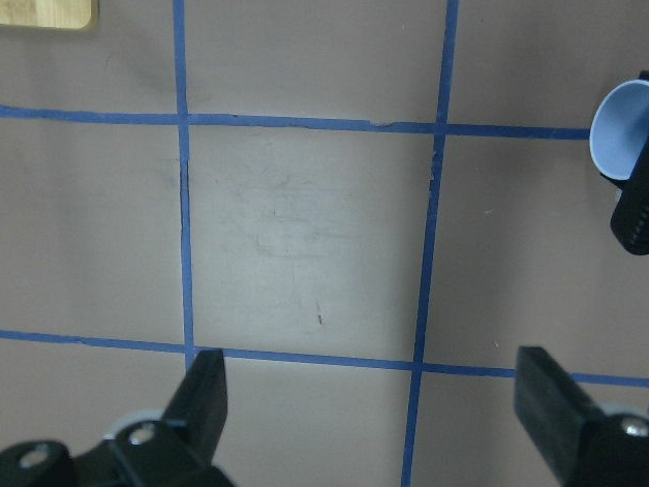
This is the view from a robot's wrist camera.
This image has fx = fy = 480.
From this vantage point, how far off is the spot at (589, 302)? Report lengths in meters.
0.459 meters
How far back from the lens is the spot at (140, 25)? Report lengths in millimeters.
438 millimeters
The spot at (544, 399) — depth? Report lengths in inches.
4.8 inches
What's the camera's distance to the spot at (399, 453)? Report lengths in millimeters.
520 millimeters
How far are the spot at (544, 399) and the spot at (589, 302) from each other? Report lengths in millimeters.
390 millimeters
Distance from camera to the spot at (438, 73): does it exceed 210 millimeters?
yes
